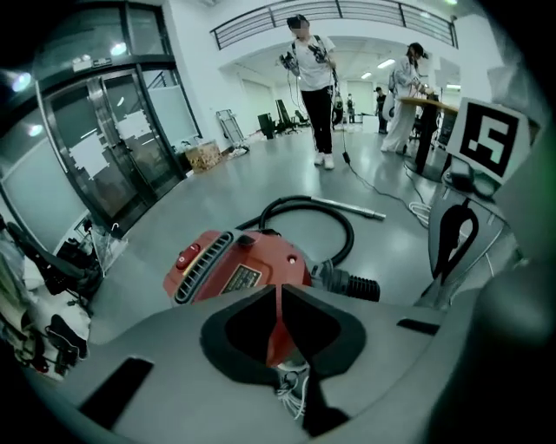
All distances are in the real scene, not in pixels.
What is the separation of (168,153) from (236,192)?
74.90 inches

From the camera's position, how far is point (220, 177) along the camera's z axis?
1.76 metres

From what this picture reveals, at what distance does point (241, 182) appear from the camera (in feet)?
4.82

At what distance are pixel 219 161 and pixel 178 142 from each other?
3.037 ft

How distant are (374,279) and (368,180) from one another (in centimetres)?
93.1

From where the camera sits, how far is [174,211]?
1.34 meters

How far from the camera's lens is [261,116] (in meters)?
3.77

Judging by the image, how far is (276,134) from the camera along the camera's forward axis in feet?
16.32

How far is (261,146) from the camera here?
2.75 meters

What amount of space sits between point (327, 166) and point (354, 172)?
0.29 meters

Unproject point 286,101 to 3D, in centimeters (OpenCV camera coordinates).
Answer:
(39.0, -576.3, 509.3)

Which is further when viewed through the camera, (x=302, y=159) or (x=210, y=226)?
(x=302, y=159)

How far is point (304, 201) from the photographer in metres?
0.95

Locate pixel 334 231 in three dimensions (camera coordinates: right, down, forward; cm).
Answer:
(32.4, 6.9, 72.8)

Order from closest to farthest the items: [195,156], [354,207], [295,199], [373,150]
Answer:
1. [354,207]
2. [295,199]
3. [373,150]
4. [195,156]

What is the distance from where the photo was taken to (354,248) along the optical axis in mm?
621

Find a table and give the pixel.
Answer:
(434, 103)
